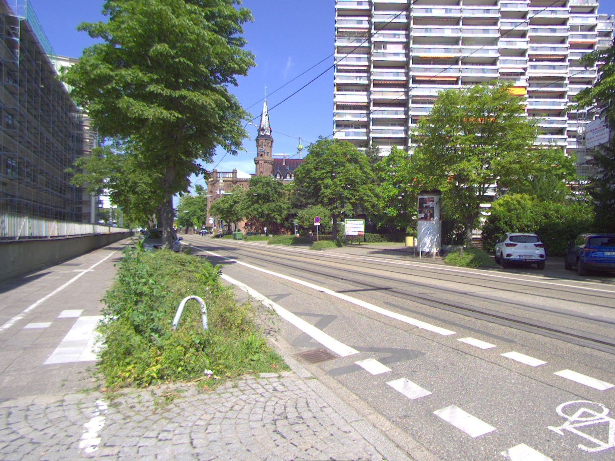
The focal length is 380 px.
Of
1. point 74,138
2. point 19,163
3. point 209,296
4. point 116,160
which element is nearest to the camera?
point 209,296

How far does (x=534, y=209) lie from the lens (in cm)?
2503

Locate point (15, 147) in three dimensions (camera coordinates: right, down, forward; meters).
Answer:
(-30.63, -8.41, 42.13)

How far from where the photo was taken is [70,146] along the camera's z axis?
64036mm

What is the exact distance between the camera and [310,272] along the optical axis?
42.5ft

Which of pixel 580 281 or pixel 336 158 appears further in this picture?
pixel 336 158

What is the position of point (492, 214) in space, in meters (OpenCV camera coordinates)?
(12.92, -1.05, 25.62)

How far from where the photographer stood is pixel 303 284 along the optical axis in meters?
10.4

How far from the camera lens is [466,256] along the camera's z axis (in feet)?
60.6

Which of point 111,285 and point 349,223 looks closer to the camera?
point 111,285

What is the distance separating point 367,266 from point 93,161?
17.2 m

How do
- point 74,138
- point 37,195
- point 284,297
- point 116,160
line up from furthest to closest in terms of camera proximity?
point 74,138 → point 37,195 → point 116,160 → point 284,297

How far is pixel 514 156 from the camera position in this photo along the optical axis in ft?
60.5

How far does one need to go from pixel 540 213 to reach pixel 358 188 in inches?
623

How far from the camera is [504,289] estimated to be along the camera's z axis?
9193 mm

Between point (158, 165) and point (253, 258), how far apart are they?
699cm

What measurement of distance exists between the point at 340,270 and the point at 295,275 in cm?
224

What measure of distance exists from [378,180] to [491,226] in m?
28.0

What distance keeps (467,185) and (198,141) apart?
15.9 m

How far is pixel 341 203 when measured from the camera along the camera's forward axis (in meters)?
39.2

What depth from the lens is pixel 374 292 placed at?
8983mm

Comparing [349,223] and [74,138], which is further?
[74,138]

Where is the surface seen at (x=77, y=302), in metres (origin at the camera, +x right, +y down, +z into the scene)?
(-4.25, 1.28, 7.30)
